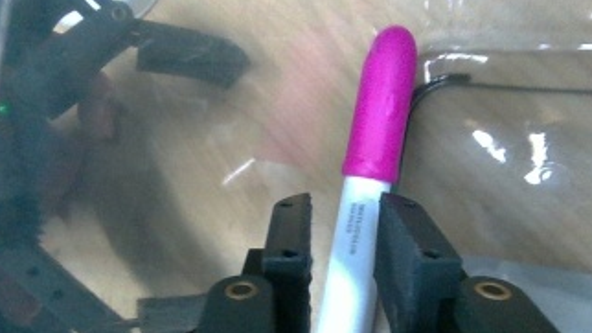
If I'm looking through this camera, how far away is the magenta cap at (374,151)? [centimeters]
Roughly 13.1 cm.
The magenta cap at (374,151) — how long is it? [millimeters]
Roughly 53 mm.
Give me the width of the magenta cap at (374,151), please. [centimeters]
Roughly 1.7 cm.
